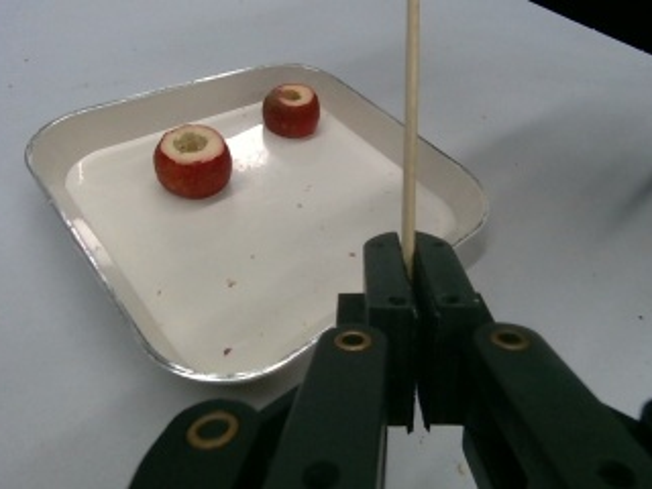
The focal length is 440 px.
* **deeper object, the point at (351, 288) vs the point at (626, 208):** the point at (626, 208)
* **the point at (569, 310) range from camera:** 175 millimetres
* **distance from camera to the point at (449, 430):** 135 millimetres
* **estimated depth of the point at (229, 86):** 235 millimetres
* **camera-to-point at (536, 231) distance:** 206 millimetres
